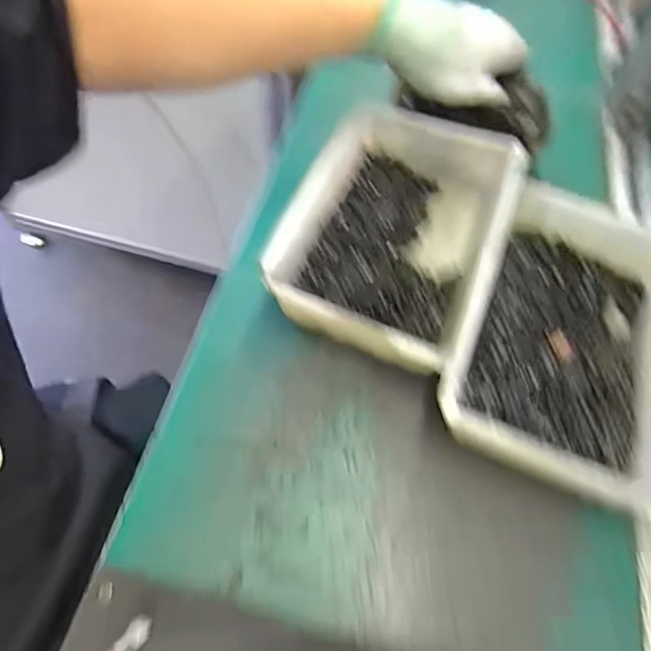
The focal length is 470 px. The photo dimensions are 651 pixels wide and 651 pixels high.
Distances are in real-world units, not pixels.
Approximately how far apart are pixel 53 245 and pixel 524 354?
1.242m

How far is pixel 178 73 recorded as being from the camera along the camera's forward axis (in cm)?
34.7

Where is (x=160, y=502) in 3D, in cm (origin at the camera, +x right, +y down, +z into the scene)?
(-9.9, 10.6, 28.2)

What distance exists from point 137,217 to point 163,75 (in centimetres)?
73.6

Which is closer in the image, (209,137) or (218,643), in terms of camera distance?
(218,643)

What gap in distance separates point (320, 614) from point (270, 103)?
1.830 feet

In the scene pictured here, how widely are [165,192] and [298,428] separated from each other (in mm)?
757

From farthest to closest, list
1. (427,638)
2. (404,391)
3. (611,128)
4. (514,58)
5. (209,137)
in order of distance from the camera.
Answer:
(209,137), (611,128), (514,58), (404,391), (427,638)

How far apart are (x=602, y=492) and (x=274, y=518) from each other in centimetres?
18.4

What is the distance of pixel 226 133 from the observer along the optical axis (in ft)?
2.244

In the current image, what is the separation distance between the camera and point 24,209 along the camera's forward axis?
1096mm

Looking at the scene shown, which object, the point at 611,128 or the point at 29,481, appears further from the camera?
the point at 611,128

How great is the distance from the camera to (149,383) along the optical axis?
46.6 centimetres

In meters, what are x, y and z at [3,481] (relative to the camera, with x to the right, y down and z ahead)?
(-0.187, 0.091, 0.273)

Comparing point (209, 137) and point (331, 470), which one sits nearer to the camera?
point (331, 470)

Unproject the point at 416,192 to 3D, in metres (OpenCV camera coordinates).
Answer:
(0.077, -0.112, 0.396)

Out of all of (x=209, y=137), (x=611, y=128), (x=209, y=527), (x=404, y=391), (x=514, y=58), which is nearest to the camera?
(x=209, y=527)

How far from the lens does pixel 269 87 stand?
56.3 centimetres

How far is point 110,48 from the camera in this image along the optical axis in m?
0.327

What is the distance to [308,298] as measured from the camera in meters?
0.296

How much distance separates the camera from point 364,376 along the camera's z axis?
1.061 feet

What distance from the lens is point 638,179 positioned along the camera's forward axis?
1.552ft

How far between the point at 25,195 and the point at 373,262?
1027 mm
